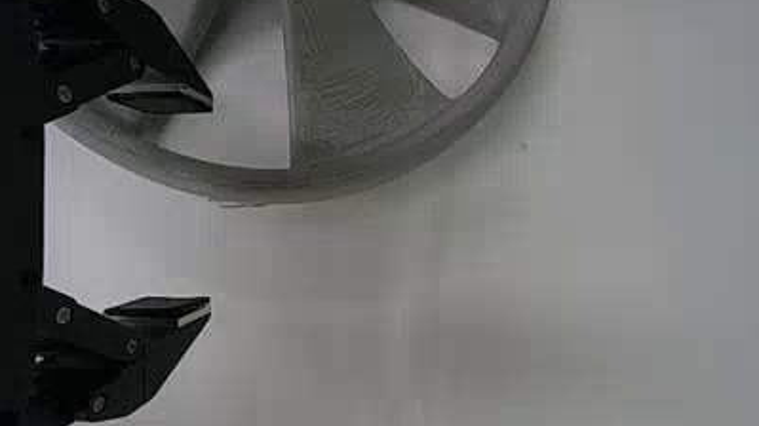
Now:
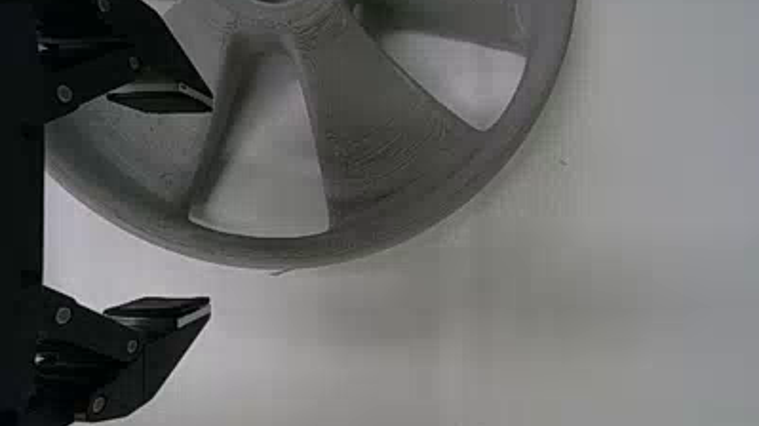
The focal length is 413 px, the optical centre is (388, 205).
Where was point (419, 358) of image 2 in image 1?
[361, 315]
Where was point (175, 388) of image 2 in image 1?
hidden
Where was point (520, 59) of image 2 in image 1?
[493, 42]
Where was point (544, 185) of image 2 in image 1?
[503, 161]
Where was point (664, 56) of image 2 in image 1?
[620, 63]
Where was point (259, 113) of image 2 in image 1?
[236, 46]
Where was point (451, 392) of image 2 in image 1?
[389, 354]
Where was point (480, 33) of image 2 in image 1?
[460, 10]
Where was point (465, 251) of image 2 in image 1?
[420, 214]
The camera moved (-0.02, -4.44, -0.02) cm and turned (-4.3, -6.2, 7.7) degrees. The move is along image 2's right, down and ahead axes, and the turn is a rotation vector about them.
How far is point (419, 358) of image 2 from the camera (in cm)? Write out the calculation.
Same point in image 1: (361, 315)
Lens distortion: small
Without the rotation = (361, 315) rotated by (4.3, 6.2, -7.7) degrees = (418, 282)
Parallax in y = 282 - 358 = -76 px
Pixels from centre = 282 - 205 = 77 px
Depth = (focal length · move down - pixels from centre · move ahead) / parallax = (413 · (-4.44) - 77 · (-0.02)) / (-76) = (-1833.72 - (-1.54)) / (-76) = -1832.18 / (-76) = 24.1 cm
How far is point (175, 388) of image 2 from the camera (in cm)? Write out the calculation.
Same point in image 1: hidden, so can't triangulate
Depth ≈ 24.1 cm
